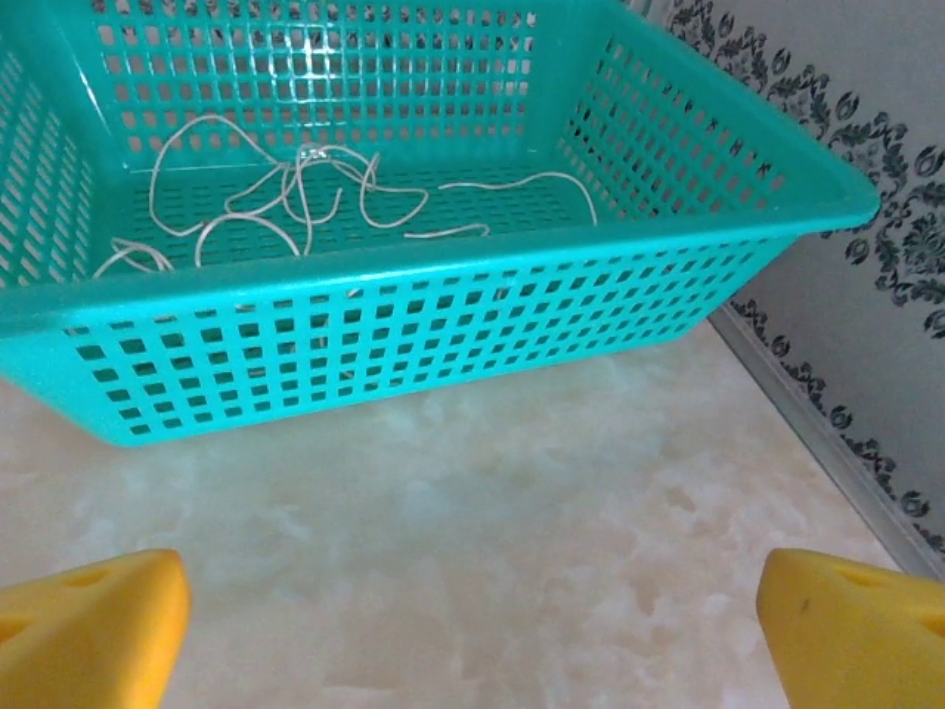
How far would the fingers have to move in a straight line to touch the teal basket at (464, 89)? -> 0.358 m
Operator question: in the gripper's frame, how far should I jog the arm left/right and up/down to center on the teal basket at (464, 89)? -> 0.005 m to the left, then 0.068 m up
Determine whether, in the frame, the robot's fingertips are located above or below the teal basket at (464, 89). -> below
